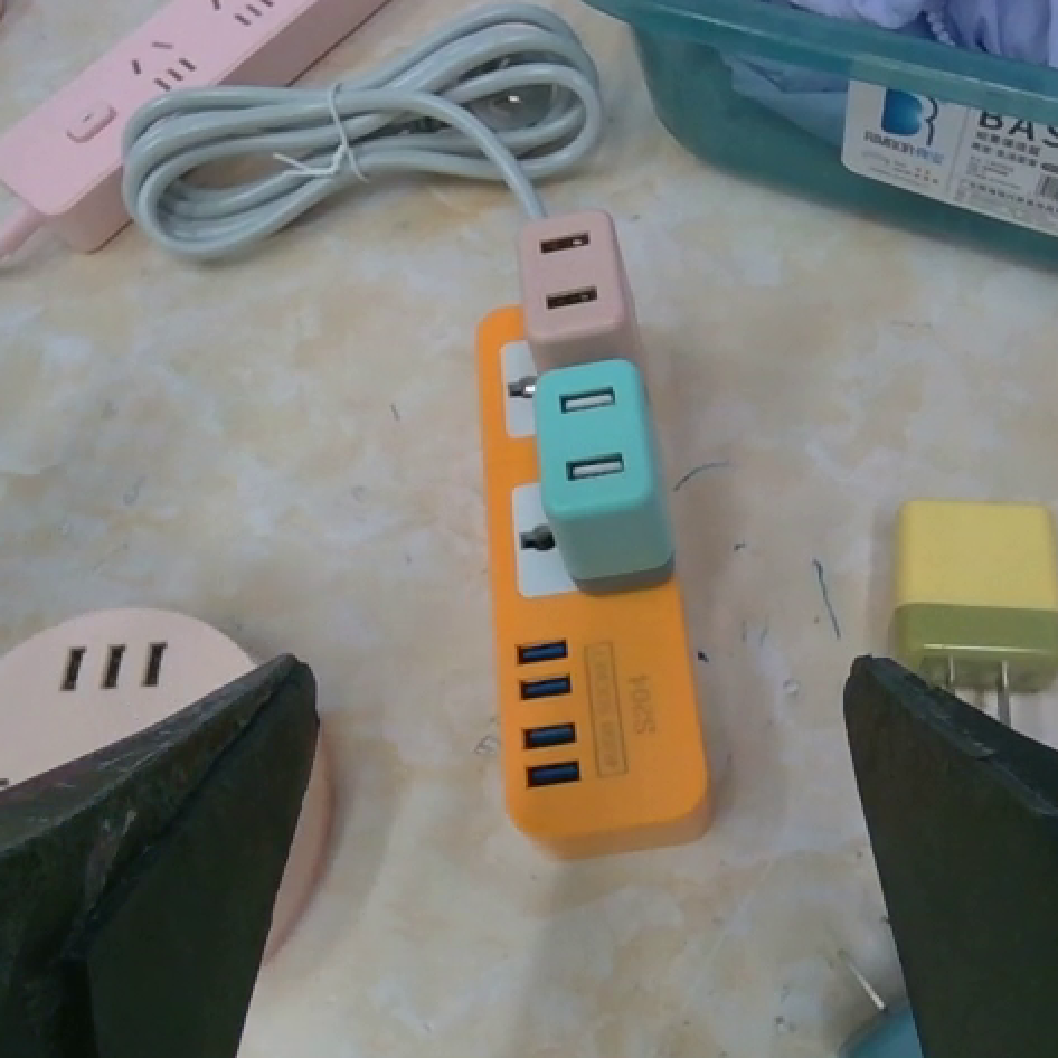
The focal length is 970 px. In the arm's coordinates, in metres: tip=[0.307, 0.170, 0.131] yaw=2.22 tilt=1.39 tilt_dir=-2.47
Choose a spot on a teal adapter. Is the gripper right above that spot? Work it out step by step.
Teal adapter: pixel (602, 490)
Where the gripper would land: (643, 815)
Error right in the image ≈ -0.003 m
Error up in the image ≈ 0.057 m
Image right, in the arm's axes = (cos(yaw), sin(yaw)) = (cos(2.22), sin(2.22)) = (-0.605, 0.797)
Image up, in the arm's axes = (-sin(yaw), cos(yaw)) = (-0.797, -0.605)
Move = error right × image right + error up × image up = -0.003 × (-0.605, 0.797) + 0.057 × (-0.797, -0.605) = (-0.044, -0.037) m
Target = tip + move = (0.307, 0.170) + (-0.044, -0.037) = (0.263, 0.133) m
Length of the move = √((-0.044)² + (-0.037)²) = 0.057 m
Lined up (within 0.02 m)? 0.057 ≥ 0.02, so no
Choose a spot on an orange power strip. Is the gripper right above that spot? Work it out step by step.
Orange power strip: pixel (602, 743)
Where the gripper would land: (643, 815)
Error right in the image ≈ -0.010 m
Error up in the image ≈ 0.016 m
Image right, in the arm's axes = (cos(yaw), sin(yaw)) = (cos(2.22), sin(2.22)) = (-0.605, 0.797)
Image up, in the arm's axes = (-sin(yaw), cos(yaw)) = (-0.797, -0.605)
Move = error right × image right + error up × image up = -0.010 × (-0.605, 0.797) + 0.016 × (-0.797, -0.605) = (-0.007, -0.018) m
Target = tip + move = (0.307, 0.170) + (-0.007, -0.018) = (0.300, 0.152) m
Length of the move = √((-0.007)² + (-0.018)²) = 0.019 m
Lined up (within 0.02 m)? 0.019 < 0.02, so yes
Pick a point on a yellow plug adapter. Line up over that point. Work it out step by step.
Yellow plug adapter: pixel (978, 620)
Where the gripper would land: (643, 815)
Error right in the image ≈ 0.083 m
Error up in the image ≈ 0.045 m
Image right, in the arm's axes = (cos(yaw), sin(yaw)) = (cos(2.22), sin(2.22)) = (-0.605, 0.797)
Image up, in the arm's axes = (-sin(yaw), cos(yaw)) = (-0.797, -0.605)
Move = error right × image right + error up × image up = 0.083 × (-0.605, 0.797) + 0.045 × (-0.797, -0.605) = (-0.086, 0.039) m
Target = tip + move = (0.307, 0.170) + (-0.086, 0.039) = (0.221, 0.209) m
Length of the move = √((-0.086)² + 0.039²) = 0.094 m
Already lined up (within 0.02 m)? 0.094 ≥ 0.02, so no
